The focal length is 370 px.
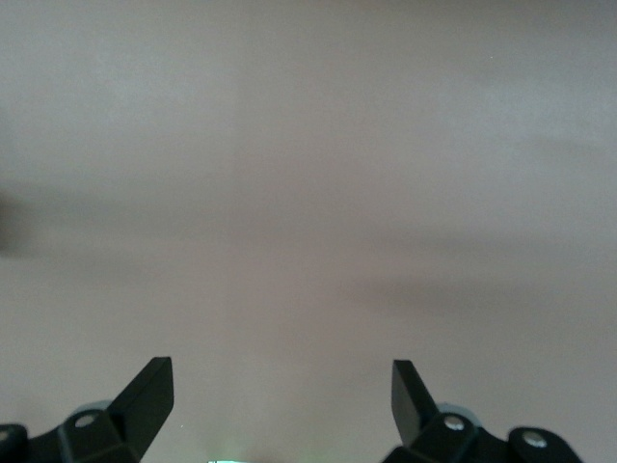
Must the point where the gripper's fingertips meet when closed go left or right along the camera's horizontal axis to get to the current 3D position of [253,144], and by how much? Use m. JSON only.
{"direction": "left", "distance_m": 0.074}

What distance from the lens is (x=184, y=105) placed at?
53.2 centimetres

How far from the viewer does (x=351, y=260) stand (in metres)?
0.59

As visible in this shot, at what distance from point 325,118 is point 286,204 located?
139mm

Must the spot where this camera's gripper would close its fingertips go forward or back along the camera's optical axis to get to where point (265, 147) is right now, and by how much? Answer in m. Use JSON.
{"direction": "forward", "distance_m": 0.383}

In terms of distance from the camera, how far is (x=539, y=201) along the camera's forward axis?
1.865 feet

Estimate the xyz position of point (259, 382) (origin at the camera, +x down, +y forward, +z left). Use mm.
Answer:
(256, 637, 88)

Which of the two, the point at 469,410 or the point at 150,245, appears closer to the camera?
the point at 150,245

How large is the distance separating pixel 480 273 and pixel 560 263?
0.13 meters

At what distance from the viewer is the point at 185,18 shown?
506mm

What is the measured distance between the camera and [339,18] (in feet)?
1.67

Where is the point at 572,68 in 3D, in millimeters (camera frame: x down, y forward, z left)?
(-234, 525, -371)

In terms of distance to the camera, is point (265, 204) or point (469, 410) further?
point (469, 410)

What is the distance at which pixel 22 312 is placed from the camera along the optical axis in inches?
23.69

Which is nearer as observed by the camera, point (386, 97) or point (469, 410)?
point (386, 97)

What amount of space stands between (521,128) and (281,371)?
53.7 centimetres

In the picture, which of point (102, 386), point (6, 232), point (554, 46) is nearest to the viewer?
point (554, 46)

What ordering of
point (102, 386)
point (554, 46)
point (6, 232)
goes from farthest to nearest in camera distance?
point (102, 386)
point (6, 232)
point (554, 46)

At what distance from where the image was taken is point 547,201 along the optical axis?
1.865 feet

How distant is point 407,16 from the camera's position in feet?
1.67

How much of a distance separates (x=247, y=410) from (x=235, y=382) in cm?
5.9

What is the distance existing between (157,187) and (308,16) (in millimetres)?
326

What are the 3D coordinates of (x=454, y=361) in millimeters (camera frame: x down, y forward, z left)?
(218, 631, -244)

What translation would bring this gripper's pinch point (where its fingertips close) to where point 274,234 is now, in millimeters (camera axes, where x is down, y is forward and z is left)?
(-57, 414, 46)

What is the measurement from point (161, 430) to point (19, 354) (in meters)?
0.27

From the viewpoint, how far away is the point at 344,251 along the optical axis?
58.5cm

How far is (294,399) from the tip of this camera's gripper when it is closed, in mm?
534
